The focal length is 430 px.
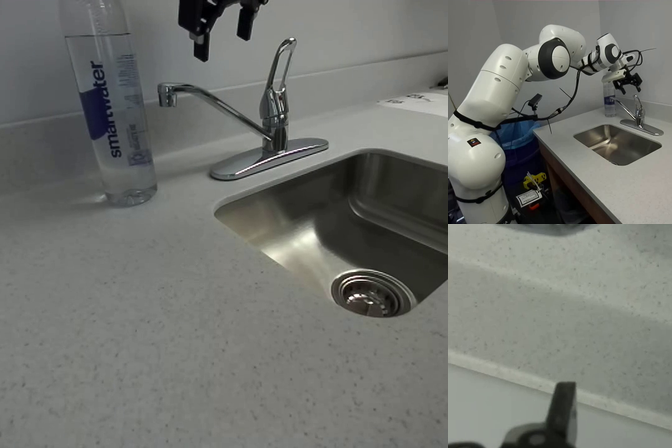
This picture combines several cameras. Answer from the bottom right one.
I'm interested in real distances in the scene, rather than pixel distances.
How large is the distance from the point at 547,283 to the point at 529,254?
28mm

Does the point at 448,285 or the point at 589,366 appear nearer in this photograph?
the point at 589,366

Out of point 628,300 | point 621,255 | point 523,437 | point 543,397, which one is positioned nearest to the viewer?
point 523,437

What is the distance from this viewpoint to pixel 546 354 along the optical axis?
30.7cm

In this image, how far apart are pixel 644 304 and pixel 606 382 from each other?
0.288 feet

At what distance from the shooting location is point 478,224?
348mm

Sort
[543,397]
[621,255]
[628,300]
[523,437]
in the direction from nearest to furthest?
[523,437] < [543,397] < [621,255] < [628,300]

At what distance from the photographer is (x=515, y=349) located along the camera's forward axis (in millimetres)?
309

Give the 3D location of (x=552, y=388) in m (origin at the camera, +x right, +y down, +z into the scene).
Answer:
(-0.005, 0.036, 0.290)

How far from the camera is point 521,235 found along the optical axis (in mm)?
342

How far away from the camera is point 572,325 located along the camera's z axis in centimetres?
33.2

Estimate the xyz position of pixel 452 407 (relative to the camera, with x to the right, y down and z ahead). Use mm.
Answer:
(-70, 47, 288)

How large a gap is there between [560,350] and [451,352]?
0.075 meters

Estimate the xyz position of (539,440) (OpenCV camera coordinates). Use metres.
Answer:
(-0.005, 0.028, 0.115)

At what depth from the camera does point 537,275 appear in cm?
36.3

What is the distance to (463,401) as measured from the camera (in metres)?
0.291

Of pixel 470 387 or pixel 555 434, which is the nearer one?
pixel 555 434

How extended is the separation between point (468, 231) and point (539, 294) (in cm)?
7.6

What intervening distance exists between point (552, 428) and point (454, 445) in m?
0.027

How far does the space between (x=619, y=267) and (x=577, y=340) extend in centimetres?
6.8

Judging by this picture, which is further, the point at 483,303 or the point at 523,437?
the point at 483,303

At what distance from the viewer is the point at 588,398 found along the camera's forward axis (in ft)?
0.938

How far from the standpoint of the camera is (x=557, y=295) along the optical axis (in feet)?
1.174
